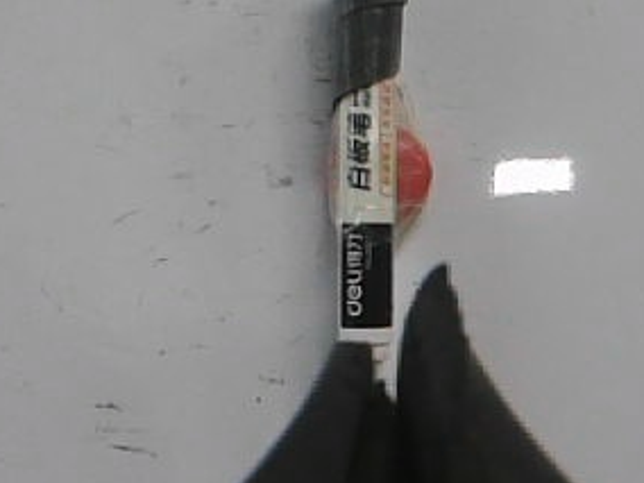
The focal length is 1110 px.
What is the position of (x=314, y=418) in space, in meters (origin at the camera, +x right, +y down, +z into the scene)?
(-0.001, 0.017, 0.107)

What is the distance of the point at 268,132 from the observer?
33.0 centimetres

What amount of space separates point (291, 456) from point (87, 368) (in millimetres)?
243

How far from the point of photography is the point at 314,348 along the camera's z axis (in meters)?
0.327

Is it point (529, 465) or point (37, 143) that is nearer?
point (529, 465)

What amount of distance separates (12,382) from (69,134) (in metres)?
0.073

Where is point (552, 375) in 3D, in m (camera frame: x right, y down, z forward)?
(0.066, 0.038, 0.319)

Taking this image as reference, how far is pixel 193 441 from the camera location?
32.9cm

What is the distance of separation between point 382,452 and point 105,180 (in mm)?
237

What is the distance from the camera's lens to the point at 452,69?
325 mm

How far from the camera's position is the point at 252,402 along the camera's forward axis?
12.91 inches

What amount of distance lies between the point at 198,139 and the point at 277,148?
24 mm

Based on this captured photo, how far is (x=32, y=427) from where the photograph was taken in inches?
13.13

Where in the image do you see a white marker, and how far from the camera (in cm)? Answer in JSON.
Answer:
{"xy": [363, 193], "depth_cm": 30.3}

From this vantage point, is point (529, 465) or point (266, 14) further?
point (266, 14)

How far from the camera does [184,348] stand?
33.0 cm

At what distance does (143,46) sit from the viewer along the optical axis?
334 mm

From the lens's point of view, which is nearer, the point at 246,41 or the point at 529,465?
the point at 529,465
